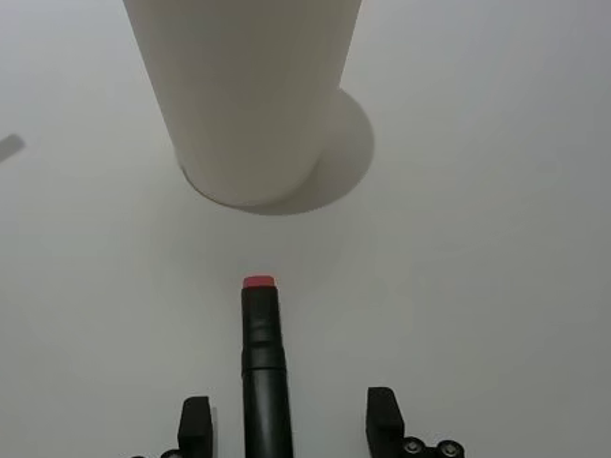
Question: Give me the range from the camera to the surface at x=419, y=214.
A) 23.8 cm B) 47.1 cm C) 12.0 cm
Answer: A) 23.8 cm

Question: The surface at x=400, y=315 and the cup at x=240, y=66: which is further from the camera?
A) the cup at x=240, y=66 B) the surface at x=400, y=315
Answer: B) the surface at x=400, y=315

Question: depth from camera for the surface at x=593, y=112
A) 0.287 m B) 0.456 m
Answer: A) 0.287 m

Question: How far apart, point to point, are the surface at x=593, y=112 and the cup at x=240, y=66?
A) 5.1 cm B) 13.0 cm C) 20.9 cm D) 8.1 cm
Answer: C) 20.9 cm

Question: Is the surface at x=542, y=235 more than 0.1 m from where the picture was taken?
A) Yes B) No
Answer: A) Yes

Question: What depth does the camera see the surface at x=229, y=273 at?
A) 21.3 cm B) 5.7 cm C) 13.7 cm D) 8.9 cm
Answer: A) 21.3 cm

